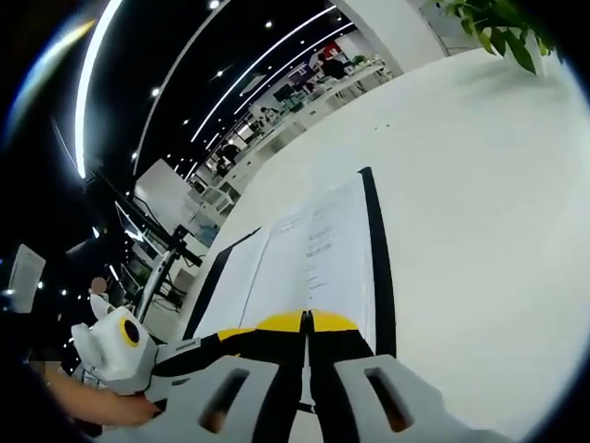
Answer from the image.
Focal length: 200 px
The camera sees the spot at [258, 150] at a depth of 261.2 centimetres.
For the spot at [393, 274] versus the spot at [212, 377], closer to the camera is the spot at [212, 377].
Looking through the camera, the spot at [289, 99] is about 477.5 centimetres away.
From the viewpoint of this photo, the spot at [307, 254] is 24.5 centimetres away.
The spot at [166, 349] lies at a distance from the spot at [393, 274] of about 25.3 centimetres.
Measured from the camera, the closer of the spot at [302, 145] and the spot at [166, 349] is the spot at [166, 349].
